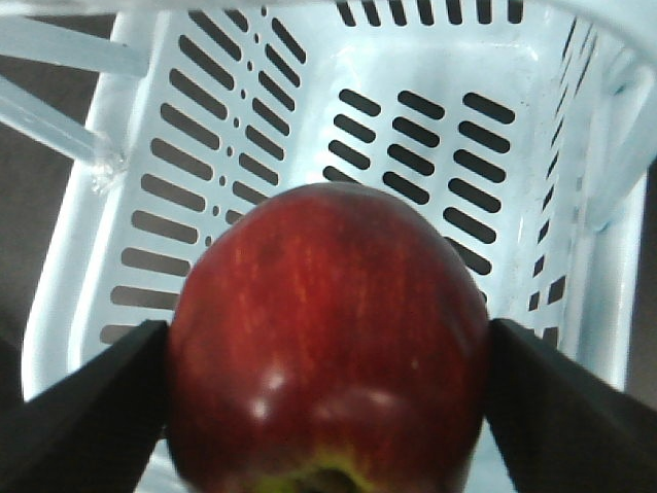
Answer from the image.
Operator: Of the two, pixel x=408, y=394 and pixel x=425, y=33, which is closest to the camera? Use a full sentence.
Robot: Of pixel x=408, y=394 and pixel x=425, y=33, the camera is closer to pixel x=408, y=394.
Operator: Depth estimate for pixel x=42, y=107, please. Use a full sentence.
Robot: In camera coordinates, pixel x=42, y=107 has a depth of 16.4 cm.
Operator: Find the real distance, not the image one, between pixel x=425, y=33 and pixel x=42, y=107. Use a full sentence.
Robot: The distance from pixel x=425, y=33 to pixel x=42, y=107 is 24.1 cm.
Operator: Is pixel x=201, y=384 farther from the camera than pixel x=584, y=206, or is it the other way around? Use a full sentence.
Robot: As for pixel x=201, y=384 and pixel x=584, y=206, the farther away is pixel x=584, y=206.
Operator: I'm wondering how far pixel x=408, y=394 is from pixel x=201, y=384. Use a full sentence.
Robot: Pixel x=201, y=384 and pixel x=408, y=394 are 3.7 cm apart.
